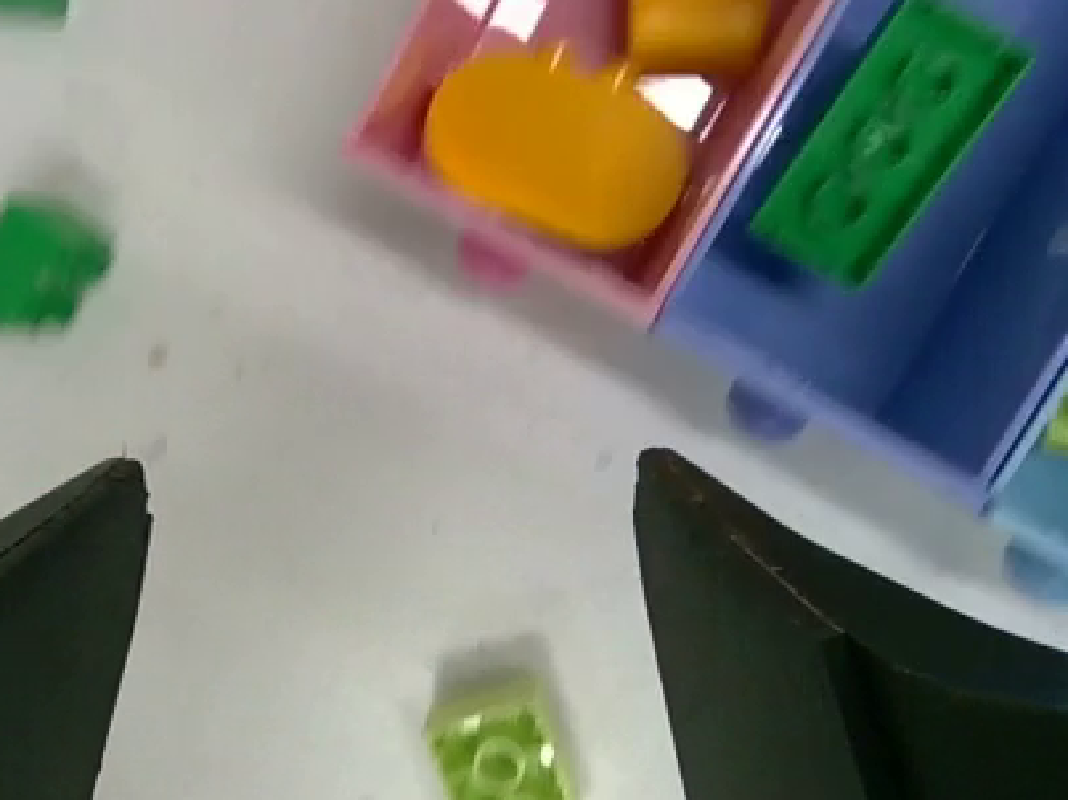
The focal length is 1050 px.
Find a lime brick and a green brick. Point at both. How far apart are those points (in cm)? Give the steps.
Lime brick: at (494, 737), depth ≈ 27.5 cm
Green brick: at (936, 75), depth ≈ 23.8 cm
Offset across the image ≈ 19.2 cm
Depth offset = 27.5 - 23.8 = 3.7 cm
Straight-line distance = √(offset across the image² + depth offset²) = √(19.2² + 3.7²) = 19.6 cm
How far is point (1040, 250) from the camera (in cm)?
23.5
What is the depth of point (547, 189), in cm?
24.9
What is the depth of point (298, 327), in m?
0.29
